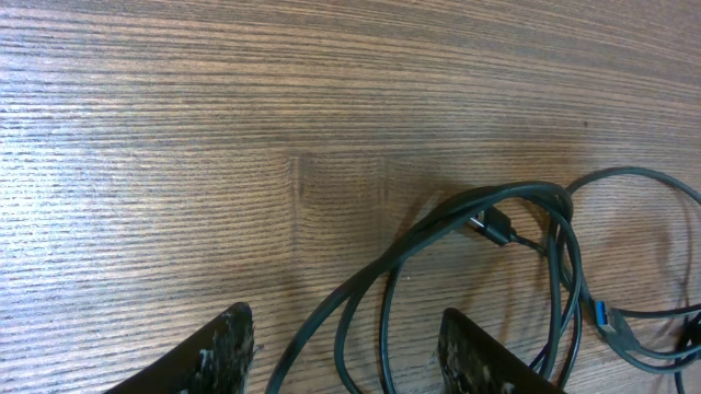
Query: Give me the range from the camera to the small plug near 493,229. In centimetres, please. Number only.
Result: 16
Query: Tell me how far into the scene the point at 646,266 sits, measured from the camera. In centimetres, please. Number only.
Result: 22
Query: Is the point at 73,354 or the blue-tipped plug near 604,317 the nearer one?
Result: point at 73,354
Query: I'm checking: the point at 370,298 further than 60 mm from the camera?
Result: yes
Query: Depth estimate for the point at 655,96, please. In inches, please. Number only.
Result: 8
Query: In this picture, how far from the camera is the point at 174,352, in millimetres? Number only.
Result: 65
